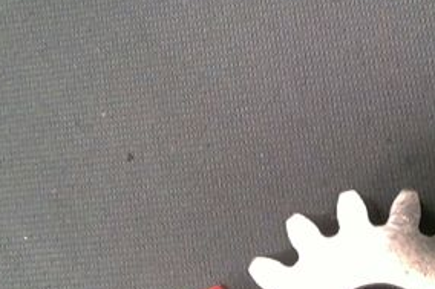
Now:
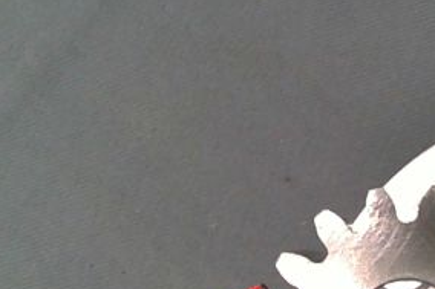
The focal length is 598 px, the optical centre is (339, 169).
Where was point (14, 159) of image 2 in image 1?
out of view
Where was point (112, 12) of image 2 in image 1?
out of view
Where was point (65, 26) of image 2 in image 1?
out of view
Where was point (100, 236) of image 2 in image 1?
out of view
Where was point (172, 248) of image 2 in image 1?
out of view
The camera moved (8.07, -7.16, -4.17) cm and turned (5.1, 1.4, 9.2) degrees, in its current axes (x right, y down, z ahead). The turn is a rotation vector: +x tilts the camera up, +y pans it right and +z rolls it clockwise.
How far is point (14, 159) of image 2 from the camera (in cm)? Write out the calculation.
Same point in image 1: out of view, so can't triangulate
Depth ≈ 16.2 cm
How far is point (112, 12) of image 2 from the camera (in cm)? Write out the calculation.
Same point in image 1: out of view, so can't triangulate
Depth ≈ 16.6 cm
